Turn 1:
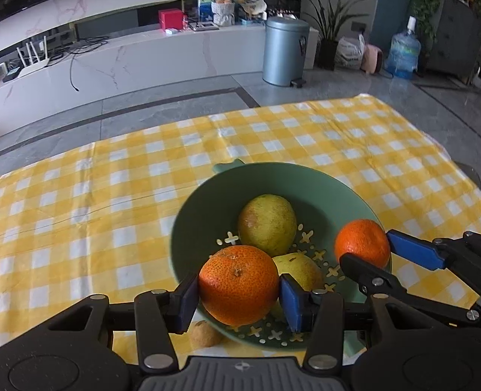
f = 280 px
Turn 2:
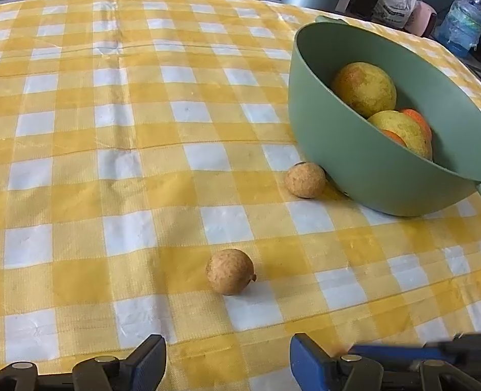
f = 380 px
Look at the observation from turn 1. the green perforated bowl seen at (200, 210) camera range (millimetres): 269
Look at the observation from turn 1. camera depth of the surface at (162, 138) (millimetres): 462
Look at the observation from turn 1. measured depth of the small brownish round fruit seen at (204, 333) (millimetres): 228
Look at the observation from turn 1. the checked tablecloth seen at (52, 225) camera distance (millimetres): 325
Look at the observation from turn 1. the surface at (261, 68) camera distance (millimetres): 1697
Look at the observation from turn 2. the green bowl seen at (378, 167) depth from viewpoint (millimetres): 232
